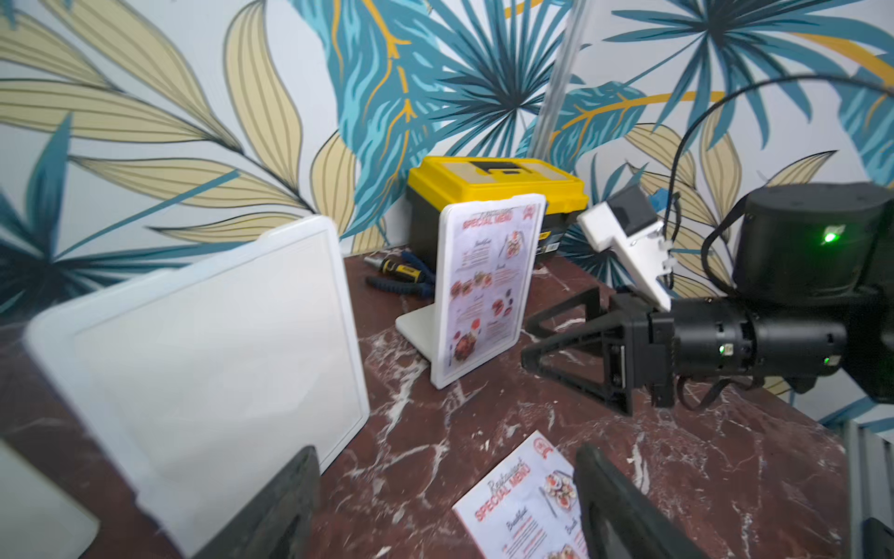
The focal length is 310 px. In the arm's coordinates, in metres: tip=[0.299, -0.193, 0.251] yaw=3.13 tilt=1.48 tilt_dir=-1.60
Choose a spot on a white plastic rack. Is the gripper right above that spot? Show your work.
White plastic rack: pixel (415, 328)
Where the gripper would land: below the picture
Offset right in the picture ≈ -0.002 m
Offset up in the picture ≈ 0.305 m
Picture right, in the arm's axes = (cos(yaw), sin(yaw)) = (cos(3.13), sin(3.13)) = (-1.000, 0.012)
Picture up, in the arm's axes = (-sin(yaw), cos(yaw)) = (-0.012, -1.000)
Move = offset right · picture right + offset up · picture up = -0.002 · (-1.000, 0.012) + 0.305 · (-0.012, -1.000) = (-0.002, -0.305) m
Target = tip + move = (0.299, -0.193) + (-0.002, -0.305) = (0.297, -0.498) m
Distance to move = √((-0.002)² + (-0.305)²) = 0.305 m
Lined up (within 0.02 m)? 0.305 ≥ 0.02, so no
